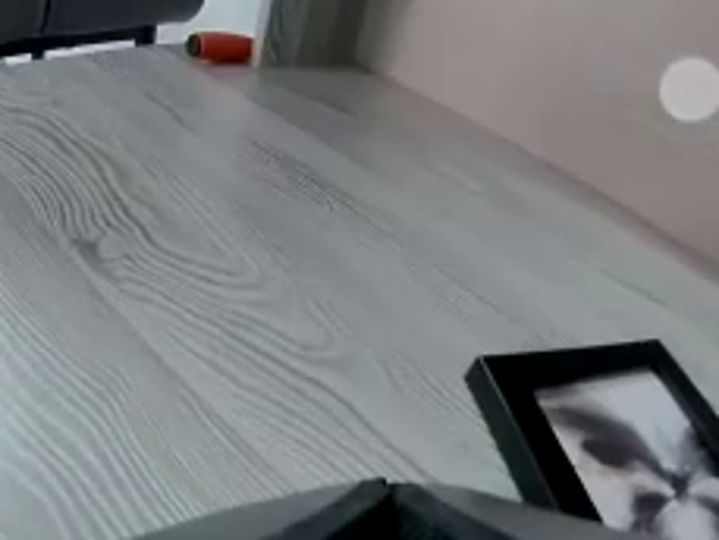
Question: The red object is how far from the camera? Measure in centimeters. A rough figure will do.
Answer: ~34 cm

